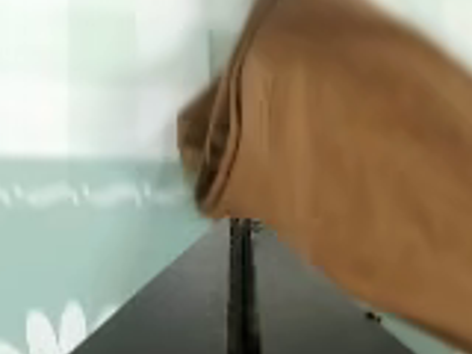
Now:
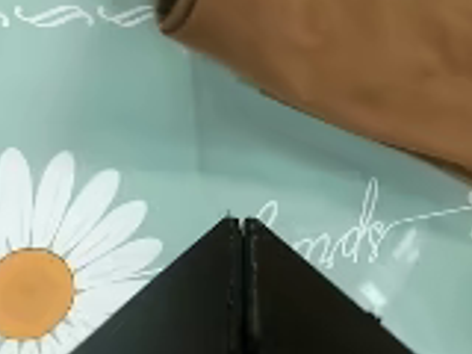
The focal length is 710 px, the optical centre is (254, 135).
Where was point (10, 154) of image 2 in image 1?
[71, 305]
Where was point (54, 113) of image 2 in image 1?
[107, 273]
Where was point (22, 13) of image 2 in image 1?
[89, 192]
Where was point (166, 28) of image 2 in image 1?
[203, 208]
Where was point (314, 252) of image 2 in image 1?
out of view
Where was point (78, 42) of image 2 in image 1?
[129, 216]
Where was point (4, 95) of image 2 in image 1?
[69, 258]
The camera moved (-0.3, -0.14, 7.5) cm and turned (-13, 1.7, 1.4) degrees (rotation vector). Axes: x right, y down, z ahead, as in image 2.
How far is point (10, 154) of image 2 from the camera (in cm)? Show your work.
In image 1: (71, 305)
Lens distortion: small
Corrected for the turn = (71, 305) rotated by (13, -1.7, -1.4) degrees = (56, 146)
Disparity in x = 56 - 10 = 46 px
Pixels from centre = 56 - 254 = -198 px
Depth = (focal length × move right - pixels from centre × move ahead) / disparity = (710 × (-0.3) - (-198) × 7.5) / 46 = (-213 - (-1485)) / 46 = 1272 / 46 = 27.7 cm
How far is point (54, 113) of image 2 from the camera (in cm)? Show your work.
In image 1: (107, 273)
Lens distortion: small
Corrected for the turn = (107, 273) rotated by (13, -1.7, -1.4) degrees = (89, 114)
Disparity in x = 89 - 54 = 35 px
Pixels from centre = 89 - 254 = -165 px
Depth = (focal length × move right - pixels from centre × move ahead) / disparity = (710 × (-0.3) - (-165) × 7.5) / 35 = (-213 - (-1237.5)) / 35 = 1024.5 / 35 = 29.3 cm
